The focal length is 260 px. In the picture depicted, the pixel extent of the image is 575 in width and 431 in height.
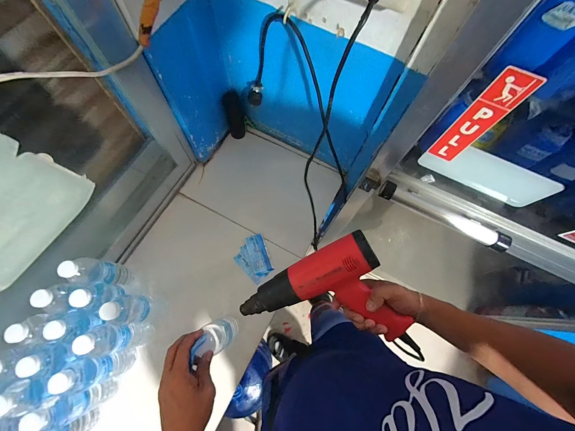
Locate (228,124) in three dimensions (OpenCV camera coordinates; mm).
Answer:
(-184, -281, 790)

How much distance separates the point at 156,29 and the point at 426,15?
43.7 centimetres

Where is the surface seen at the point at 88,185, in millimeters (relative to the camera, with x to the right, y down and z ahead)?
(-384, -58, 491)

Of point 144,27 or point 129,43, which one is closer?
point 144,27

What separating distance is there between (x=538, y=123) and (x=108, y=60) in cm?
177.9

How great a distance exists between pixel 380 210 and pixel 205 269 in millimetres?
1196

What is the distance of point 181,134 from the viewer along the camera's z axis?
25.64 inches

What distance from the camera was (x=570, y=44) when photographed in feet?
3.21

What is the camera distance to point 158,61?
1.565 feet

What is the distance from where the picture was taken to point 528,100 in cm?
125.2

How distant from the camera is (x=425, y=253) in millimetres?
1577

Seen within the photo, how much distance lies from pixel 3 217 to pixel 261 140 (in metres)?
0.61

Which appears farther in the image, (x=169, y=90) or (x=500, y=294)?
(x=500, y=294)

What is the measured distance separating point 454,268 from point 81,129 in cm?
186.3

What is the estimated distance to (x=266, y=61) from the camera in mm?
581

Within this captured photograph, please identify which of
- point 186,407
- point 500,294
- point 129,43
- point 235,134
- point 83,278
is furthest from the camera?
point 500,294

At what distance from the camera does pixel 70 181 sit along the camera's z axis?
0.45 meters

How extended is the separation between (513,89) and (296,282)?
16.67 inches

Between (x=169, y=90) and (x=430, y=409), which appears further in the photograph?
(x=169, y=90)

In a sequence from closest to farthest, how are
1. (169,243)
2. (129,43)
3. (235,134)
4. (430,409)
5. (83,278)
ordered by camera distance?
(430,409)
(129,43)
(83,278)
(169,243)
(235,134)

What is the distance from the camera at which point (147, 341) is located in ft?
2.02

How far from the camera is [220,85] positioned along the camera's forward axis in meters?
0.68

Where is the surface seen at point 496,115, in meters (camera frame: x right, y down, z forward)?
(0.322, -0.153, 0.396)
